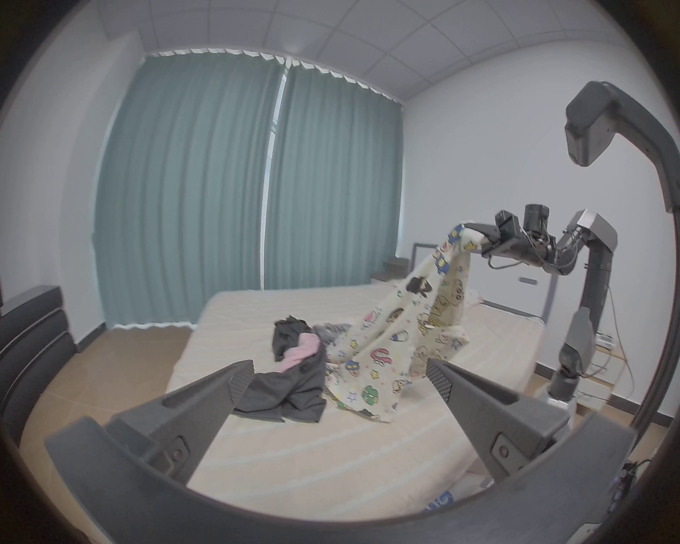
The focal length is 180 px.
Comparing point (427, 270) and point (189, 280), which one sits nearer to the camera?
point (427, 270)

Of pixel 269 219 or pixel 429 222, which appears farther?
pixel 429 222

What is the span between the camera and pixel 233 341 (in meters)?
0.666

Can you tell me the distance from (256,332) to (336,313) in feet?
1.539

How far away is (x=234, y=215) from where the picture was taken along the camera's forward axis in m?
1.414

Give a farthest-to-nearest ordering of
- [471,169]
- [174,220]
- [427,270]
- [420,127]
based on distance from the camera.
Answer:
[420,127], [471,169], [174,220], [427,270]

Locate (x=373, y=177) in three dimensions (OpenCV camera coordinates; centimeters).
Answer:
(40.1, -109.9, 196.6)

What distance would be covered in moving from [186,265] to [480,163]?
277.0 centimetres

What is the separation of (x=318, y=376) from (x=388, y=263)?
6.544 feet

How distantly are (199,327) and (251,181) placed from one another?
1273 mm

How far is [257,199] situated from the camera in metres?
1.474

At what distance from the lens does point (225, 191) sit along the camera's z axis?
1336 millimetres

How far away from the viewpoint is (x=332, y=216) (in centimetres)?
183.2

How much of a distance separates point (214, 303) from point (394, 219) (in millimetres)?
2104

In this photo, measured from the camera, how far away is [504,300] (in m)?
1.149

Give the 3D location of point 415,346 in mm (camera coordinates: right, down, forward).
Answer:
(153, 149, 334)

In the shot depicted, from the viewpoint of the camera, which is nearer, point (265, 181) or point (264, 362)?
point (264, 362)

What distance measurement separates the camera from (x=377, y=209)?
6.812 ft

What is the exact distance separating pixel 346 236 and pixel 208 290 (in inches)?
57.44

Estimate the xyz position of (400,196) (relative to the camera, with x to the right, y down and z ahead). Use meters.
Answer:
(0.798, -0.971, 2.199)

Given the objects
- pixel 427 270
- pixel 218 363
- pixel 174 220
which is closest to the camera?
pixel 427 270

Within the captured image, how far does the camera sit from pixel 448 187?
1.599 m

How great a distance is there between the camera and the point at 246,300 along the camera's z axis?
1168mm
